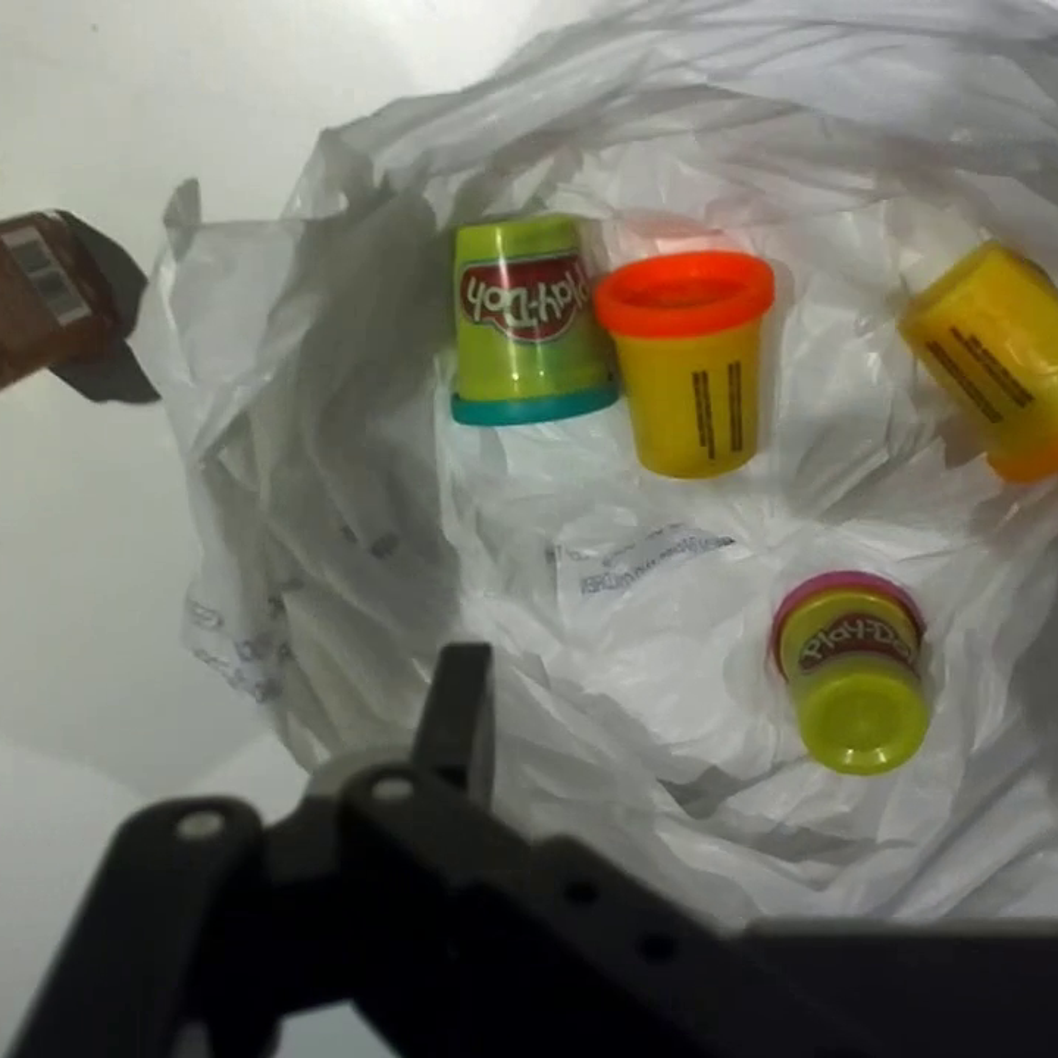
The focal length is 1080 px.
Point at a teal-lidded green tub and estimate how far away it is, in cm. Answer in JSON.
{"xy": [525, 322], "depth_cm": 30.0}
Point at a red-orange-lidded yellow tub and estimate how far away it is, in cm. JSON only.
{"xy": [691, 390], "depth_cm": 30.4}
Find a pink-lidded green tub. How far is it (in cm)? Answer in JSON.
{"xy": [858, 685], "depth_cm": 32.5}
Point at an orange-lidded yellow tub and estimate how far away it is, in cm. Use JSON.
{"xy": [1011, 360], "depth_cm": 29.1}
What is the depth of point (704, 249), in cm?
31.8
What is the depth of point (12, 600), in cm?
41.2
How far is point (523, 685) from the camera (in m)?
0.38
